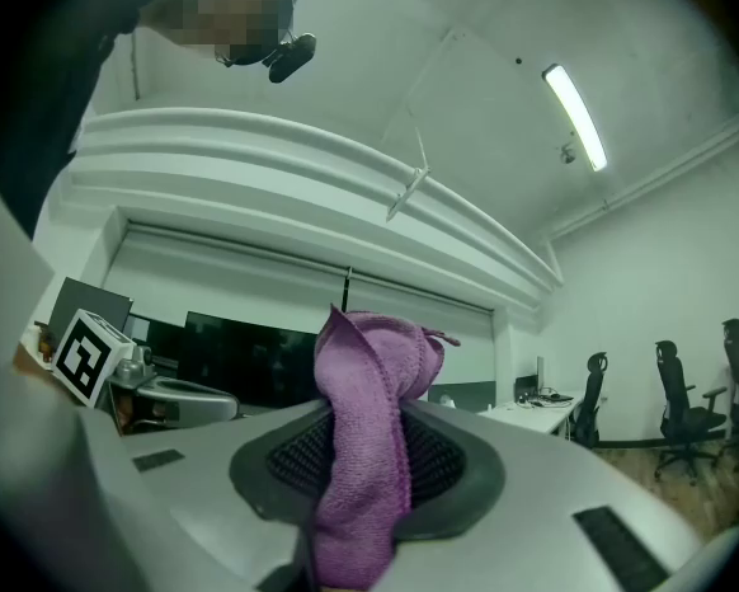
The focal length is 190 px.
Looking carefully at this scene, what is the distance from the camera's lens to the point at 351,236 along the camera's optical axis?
1314 mm

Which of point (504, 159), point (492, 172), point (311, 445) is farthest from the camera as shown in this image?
point (492, 172)

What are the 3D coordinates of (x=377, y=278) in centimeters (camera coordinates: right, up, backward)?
(6.3, 13.1, -146.9)

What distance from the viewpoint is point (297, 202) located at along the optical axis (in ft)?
3.49

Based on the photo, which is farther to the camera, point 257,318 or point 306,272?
point 306,272

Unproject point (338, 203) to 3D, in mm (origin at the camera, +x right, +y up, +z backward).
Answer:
(-202, 594, -1167)

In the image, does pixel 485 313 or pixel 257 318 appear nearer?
pixel 257 318

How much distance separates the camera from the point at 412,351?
11.0 cm

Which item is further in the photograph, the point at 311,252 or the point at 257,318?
the point at 311,252

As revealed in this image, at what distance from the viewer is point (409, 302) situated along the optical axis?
1.56 meters

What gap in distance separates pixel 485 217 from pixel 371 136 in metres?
1.34

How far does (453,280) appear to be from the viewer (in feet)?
5.27

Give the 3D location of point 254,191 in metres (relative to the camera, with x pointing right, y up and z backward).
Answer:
(-0.677, 0.619, -0.961)

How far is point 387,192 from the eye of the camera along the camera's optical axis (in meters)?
1.02

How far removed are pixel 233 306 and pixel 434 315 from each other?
5.031 ft

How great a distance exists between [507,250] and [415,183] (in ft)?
4.88

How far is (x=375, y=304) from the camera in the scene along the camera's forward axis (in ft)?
4.67

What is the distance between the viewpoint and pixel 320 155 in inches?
50.37

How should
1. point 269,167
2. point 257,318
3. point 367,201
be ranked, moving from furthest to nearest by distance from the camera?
1. point 367,201
2. point 257,318
3. point 269,167

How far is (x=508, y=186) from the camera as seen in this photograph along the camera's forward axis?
1882mm

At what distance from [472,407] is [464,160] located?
7.872ft

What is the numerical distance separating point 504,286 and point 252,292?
7.760 ft

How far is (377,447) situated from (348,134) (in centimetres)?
216.4
